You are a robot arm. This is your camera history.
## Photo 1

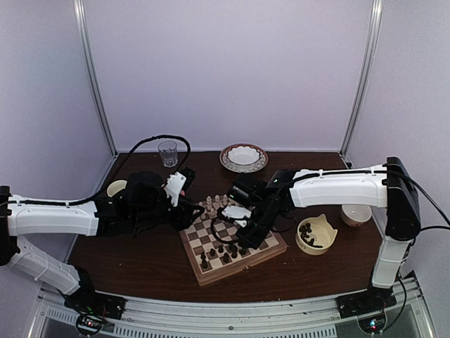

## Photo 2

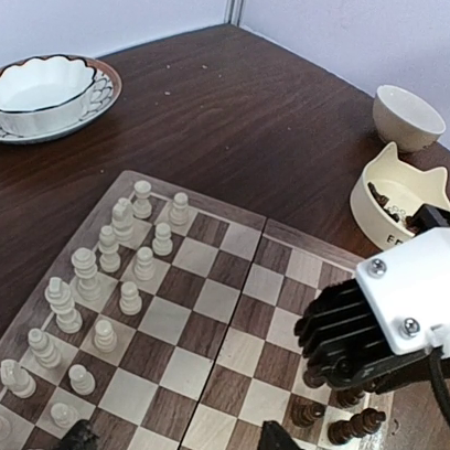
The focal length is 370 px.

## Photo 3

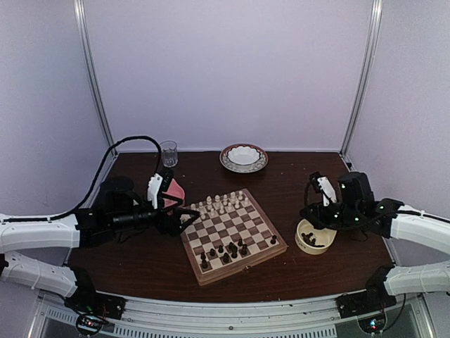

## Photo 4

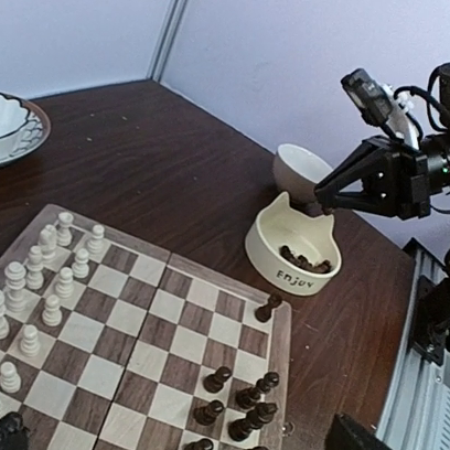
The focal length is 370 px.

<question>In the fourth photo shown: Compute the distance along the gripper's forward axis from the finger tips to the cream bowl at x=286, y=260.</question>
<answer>I'd say 0.342 meters.</answer>
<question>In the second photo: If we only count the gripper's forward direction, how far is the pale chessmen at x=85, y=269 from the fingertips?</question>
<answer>Looks like 0.145 meters.</answer>
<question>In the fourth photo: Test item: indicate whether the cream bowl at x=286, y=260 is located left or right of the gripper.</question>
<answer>My answer: right.</answer>
